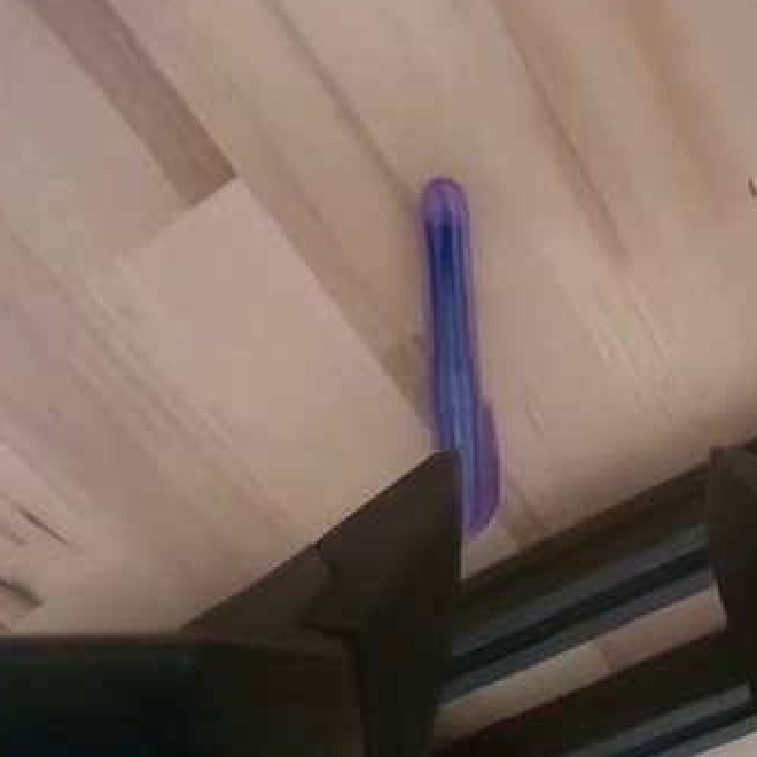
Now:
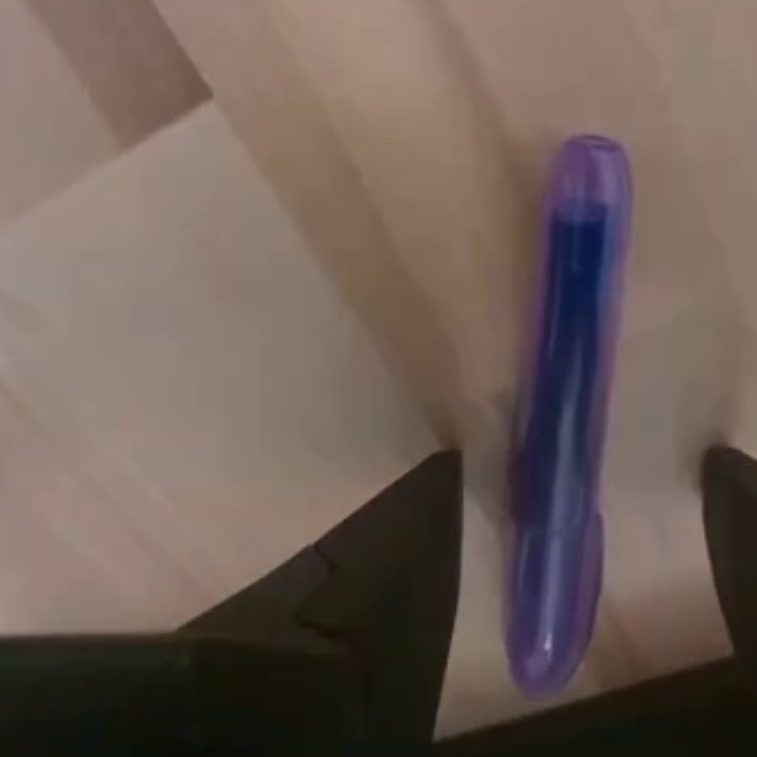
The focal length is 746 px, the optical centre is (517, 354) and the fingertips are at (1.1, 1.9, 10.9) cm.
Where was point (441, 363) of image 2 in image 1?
[381, 320]
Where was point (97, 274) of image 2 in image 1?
[179, 284]
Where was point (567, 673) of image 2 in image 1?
[484, 524]
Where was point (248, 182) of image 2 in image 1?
[260, 220]
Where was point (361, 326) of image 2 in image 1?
[335, 305]
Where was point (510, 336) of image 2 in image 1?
[417, 300]
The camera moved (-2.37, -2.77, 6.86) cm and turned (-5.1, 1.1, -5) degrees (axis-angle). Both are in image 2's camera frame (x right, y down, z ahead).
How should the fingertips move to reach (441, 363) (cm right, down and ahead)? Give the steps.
Match in image 1: (381, 320)
Lens distortion: small
With the camera's turn undone = (381, 320) rotated by (5.1, -1.1, 5) degrees = (371, 240)
Shift in y = 240 − 363 = -123 px
Pixels from centre = 240 − 354 = -114 px
Depth = (focal length × move down − pixels from centre × move ahead) ÷ shift = (746 × (-2.77) − (-114) × 6.86) ÷ (-123) = (-2066.42 − (-782.04)) ÷ (-123) = -1284.38 ÷ (-123) = 10.4 cm
Right of the camera = (x − centre x) × depth ÷ focal length = (441 − 517) × 10.4 ÷ 746 = -1.1 cm
Down from the camera = (y − centre y) × depth ÷ focal length = (363 − 354) × 10.4 ÷ 746 = 0.1 cm
Offset = (right, down, depth) − fingertips = (-1.1, 0.1, 10.4) − (1.1, 1.9, 10.9) = (-2.2, -1.8, -0.5) cm
If I closed now, would that point be between the fingertips? maybe
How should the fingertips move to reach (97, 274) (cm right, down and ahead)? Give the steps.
Match in image 1: (179, 284)
Lens distortion: small
With the camera's turn undone = (179, 284) rotated by (5.1, -1.1, 5) degrees = (167, 185)
Shift in y = 185 − 274 = -89 px
Pixels from centre = 185 − 354 = -169 px
Depth = (focal length × move down − pixels from centre × move ahead) ÷ shift = (746 × (-2.77) − (-169) × 6.86) ÷ (-89) = (-2066.42 − (-1159.34)) ÷ (-89) = -907.08 ÷ (-89) = 10.2 cm
Right of the camera = (x − centre x) × depth ÷ focal length = (97 − 517) × 10.2 ÷ 746 = -5.7 cm
Down from the camera = (y − centre y) × depth ÷ focal length = (274 − 354) × 10.2 ÷ 746 = -1.1 cm
Offset = (right, down, depth) − fingertips = (-5.7, -1.1, 10.2) − (1.1, 1.9, 10.9) = (-6.8, -3.0, -0.7) cm
If I closed now, would that point be between the fingertips? no
